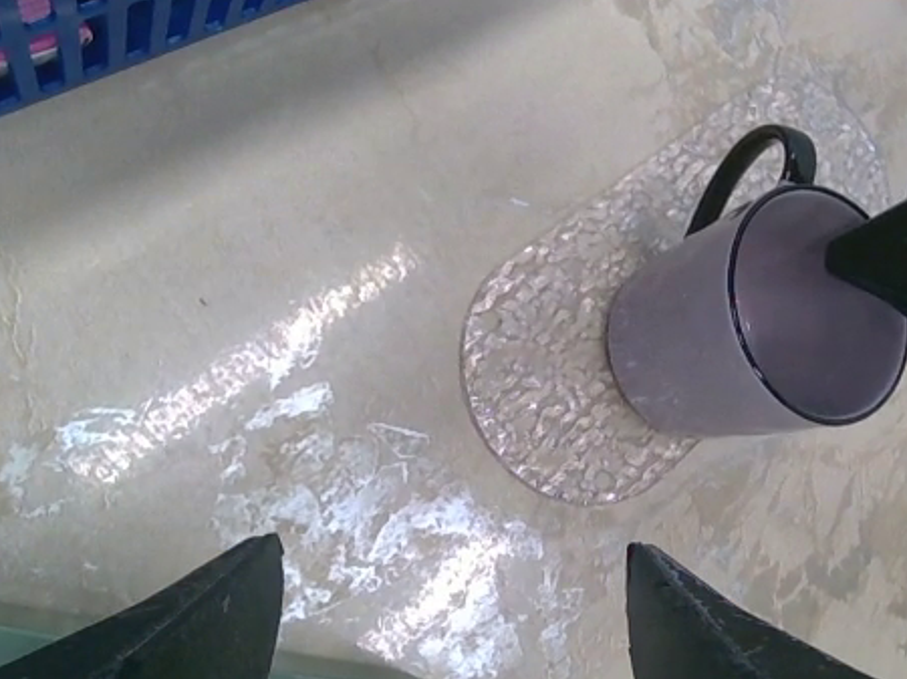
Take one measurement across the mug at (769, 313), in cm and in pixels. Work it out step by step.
Actual size ≈ 9.5 cm
Opposite edges: (682, 244), (883, 402)
Apparent size = √((883 - 682)² + (402 - 244)²) = 256 px
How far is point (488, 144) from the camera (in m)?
0.339
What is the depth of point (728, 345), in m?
0.271
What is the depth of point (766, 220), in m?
0.285
